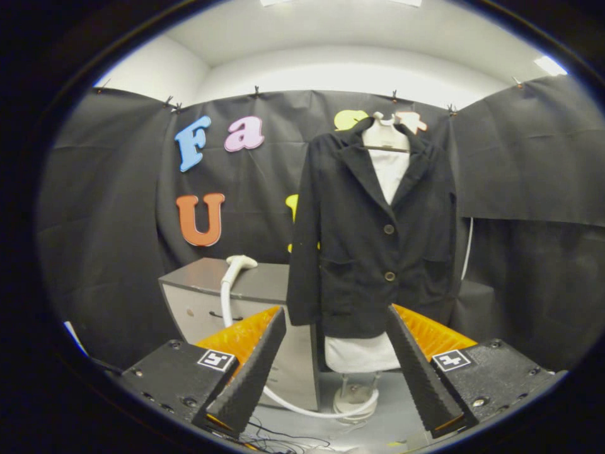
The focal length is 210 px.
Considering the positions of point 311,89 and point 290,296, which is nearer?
point 290,296

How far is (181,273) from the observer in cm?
62.6

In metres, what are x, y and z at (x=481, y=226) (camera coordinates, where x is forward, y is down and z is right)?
(0.770, -0.014, 0.906)

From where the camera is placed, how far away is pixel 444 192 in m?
0.440

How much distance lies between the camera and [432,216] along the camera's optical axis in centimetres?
42.9

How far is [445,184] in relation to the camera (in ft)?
1.461

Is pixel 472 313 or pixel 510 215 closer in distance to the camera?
pixel 510 215

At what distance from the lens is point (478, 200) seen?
2.391ft

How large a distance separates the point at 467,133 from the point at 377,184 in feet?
2.834

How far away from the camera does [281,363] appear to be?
1.702ft

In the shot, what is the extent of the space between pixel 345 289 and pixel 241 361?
1.307ft

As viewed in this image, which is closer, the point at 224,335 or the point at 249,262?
the point at 224,335

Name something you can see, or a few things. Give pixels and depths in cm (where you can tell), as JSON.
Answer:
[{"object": "pale floor", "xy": [391, 422]}, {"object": "grey cabinet", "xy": [245, 287], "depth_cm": 56.1}, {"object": "black jacket", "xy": [372, 234], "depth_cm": 43.4}]

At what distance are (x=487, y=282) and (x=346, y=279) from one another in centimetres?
86.5

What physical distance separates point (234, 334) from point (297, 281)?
14.51 inches

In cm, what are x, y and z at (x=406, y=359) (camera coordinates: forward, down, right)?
(7.8, 8.3, 5.2)

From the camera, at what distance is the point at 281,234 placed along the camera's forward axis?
93.0 centimetres

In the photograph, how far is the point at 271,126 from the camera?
2.914 ft
